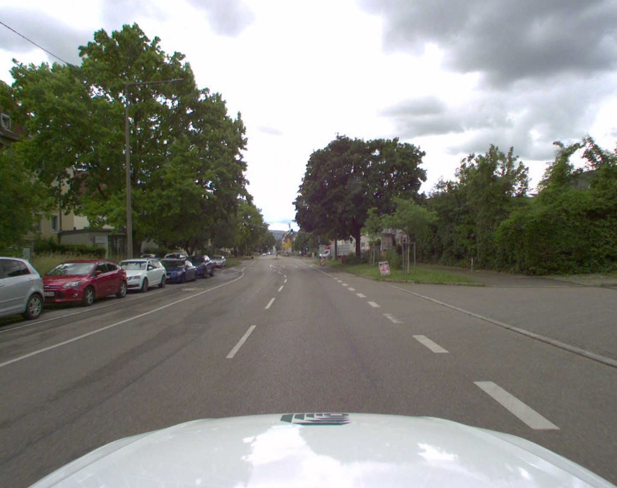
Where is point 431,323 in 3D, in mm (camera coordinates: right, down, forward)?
(2740, 1742, 9232)

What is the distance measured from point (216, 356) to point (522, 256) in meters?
18.7

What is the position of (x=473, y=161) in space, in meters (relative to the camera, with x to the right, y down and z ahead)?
(10.89, -5.31, 27.54)

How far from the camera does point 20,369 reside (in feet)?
19.2

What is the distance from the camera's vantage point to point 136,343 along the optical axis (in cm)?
756

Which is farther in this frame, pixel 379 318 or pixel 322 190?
pixel 322 190

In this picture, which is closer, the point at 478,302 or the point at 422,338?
the point at 422,338

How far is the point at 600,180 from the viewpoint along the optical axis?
64.6 feet

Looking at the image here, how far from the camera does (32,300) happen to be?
10432 millimetres

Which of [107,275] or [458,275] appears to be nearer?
[107,275]

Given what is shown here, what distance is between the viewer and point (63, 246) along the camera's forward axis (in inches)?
1350

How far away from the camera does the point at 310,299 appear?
48.2 feet

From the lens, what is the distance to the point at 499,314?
10002 mm

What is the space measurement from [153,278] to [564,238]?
63.1ft

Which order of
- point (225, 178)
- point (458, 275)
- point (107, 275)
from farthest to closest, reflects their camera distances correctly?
point (225, 178) > point (458, 275) > point (107, 275)

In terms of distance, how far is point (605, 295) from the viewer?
43.4 feet

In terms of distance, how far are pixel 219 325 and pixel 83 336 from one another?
2738 millimetres

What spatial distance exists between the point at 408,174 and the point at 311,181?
10.3 metres

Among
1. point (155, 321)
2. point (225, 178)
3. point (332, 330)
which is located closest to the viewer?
point (332, 330)

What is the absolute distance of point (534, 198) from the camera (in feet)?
68.2

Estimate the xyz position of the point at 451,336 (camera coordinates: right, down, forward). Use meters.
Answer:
(2.65, 1.70, 7.71)

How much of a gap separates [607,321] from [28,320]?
13202 mm

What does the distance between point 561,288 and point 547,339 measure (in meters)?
10.4
